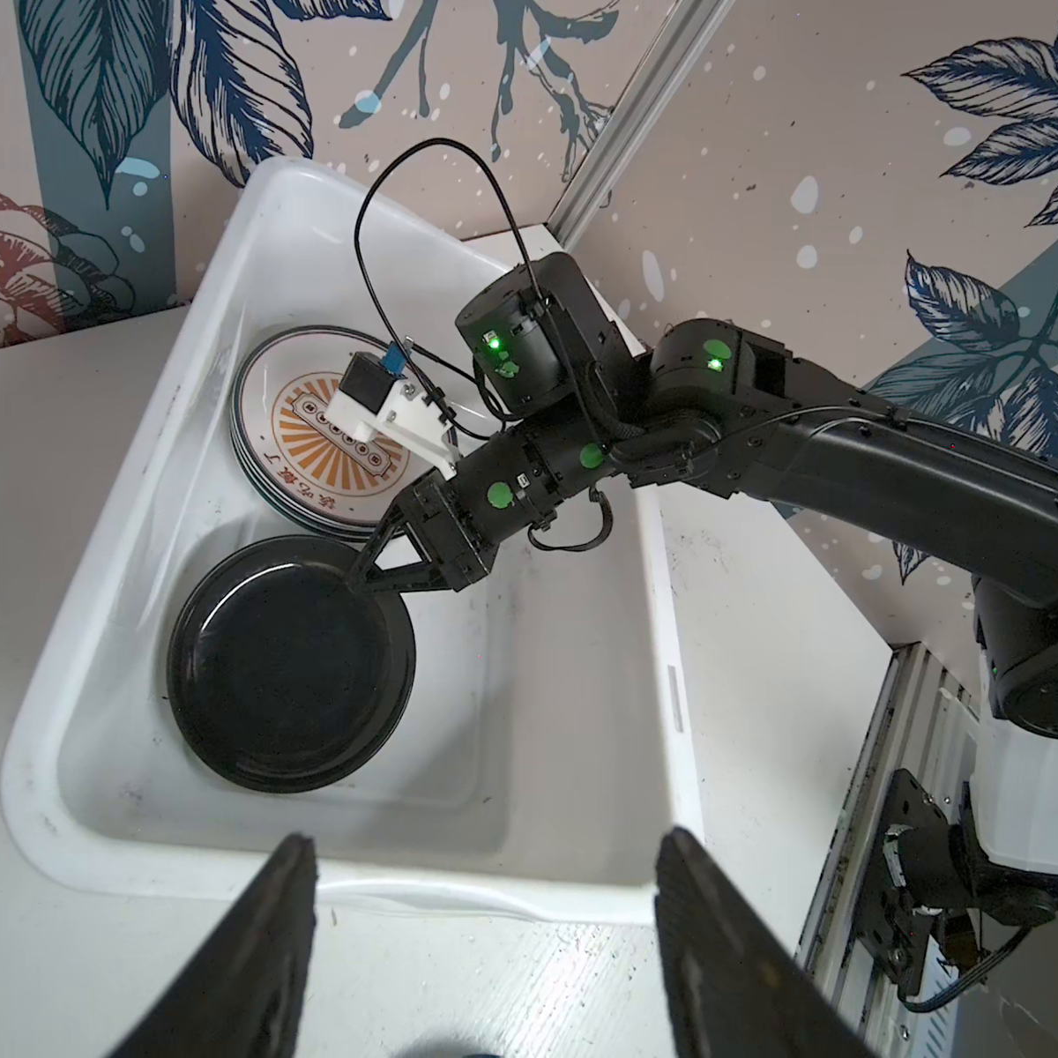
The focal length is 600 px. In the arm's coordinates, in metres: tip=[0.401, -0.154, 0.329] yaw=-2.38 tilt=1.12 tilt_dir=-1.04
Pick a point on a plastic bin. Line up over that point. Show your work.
Plastic bin: pixel (516, 802)
Spot straight below the gripper: (234, 931)
Error right in the picture ≈ 0.174 m
Error up in the picture ≈ 0.073 m
Picture right, in the arm's axes = (cos(yaw), sin(yaw)) = (cos(-2.38), sin(-2.38)) = (-0.724, -0.690)
Picture up, in the arm's axes = (-sin(yaw), cos(yaw)) = (0.690, -0.724)
Move = error right × picture right + error up × picture up = 0.174 × (-0.724, -0.690) + 0.073 × (0.690, -0.724) = (-0.076, -0.173) m
Target = tip + move = (0.401, -0.154) + (-0.076, -0.173) = (0.325, -0.327) m
Length of the move = √((-0.076)² + (-0.173)²) = 0.189 m
Already lined up (within 0.02 m)? 0.189 ≥ 0.02, so no
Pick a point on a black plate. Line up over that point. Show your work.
Black plate: pixel (286, 655)
Spot straight below the gripper: (234, 931)
Error right in the picture ≈ -0.001 m
Error up in the picture ≈ 0.141 m
Picture right, in the arm's axes = (cos(yaw), sin(yaw)) = (cos(-2.38), sin(-2.38)) = (-0.724, -0.690)
Picture up, in the arm's axes = (-sin(yaw), cos(yaw)) = (0.690, -0.724)
Move = error right × picture right + error up × picture up = -0.001 × (-0.724, -0.690) + 0.141 × (0.690, -0.724) = (0.098, -0.101) m
Target = tip + move = (0.401, -0.154) + (0.098, -0.101) = (0.499, -0.255) m
Length of the move = √(0.098² + (-0.101)²) = 0.141 m
Already lined up (within 0.02 m)? 0.141 ≥ 0.02, so no
